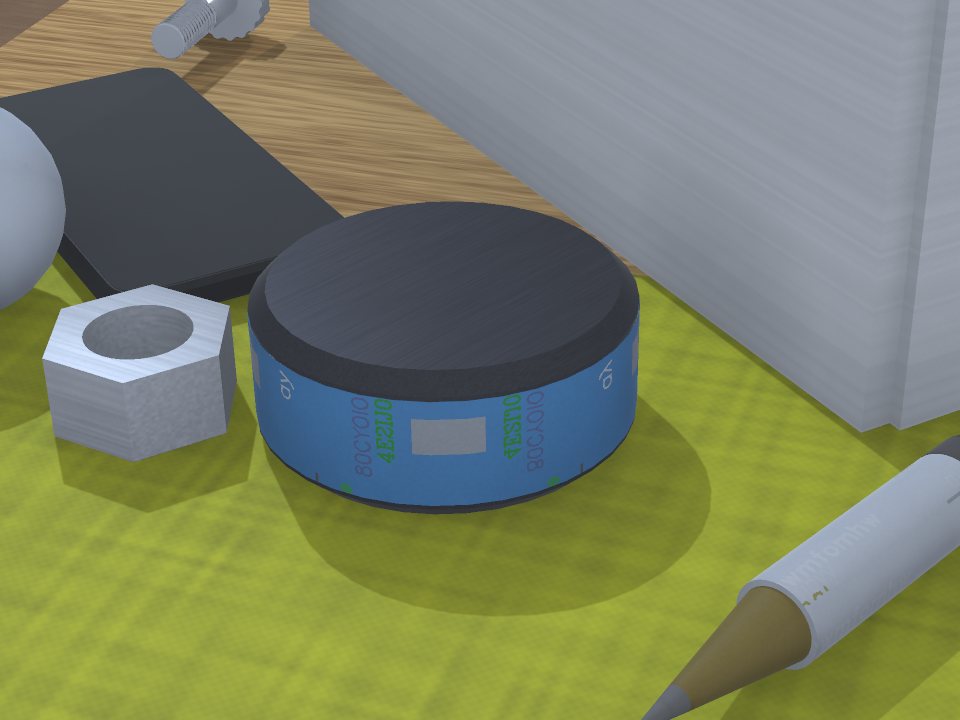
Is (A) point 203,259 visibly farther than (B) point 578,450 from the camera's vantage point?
Yes

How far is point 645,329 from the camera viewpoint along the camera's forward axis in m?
0.457

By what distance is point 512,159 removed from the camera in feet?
1.727

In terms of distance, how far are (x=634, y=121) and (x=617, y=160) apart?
0.015 m

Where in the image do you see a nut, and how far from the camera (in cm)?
(145,389), 40.3 cm

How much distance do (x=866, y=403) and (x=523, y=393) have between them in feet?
0.269

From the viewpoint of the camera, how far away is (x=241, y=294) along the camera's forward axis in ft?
1.536

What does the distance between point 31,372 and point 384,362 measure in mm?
110

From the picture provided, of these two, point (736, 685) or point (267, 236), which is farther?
point (267, 236)

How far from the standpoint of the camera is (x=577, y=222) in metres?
0.502

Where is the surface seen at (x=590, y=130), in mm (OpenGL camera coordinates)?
(28, 59, -483)

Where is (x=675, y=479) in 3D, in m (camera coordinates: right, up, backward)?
(0.042, -0.025, -0.401)

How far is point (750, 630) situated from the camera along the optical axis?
333 mm

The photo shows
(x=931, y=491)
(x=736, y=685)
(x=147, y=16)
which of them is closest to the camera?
(x=736, y=685)

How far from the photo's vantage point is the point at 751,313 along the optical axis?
43.8 centimetres

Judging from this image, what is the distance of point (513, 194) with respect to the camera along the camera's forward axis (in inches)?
20.39

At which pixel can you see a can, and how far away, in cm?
(444, 356), 37.8 cm

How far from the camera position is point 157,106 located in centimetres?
55.5

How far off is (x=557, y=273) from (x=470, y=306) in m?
0.024
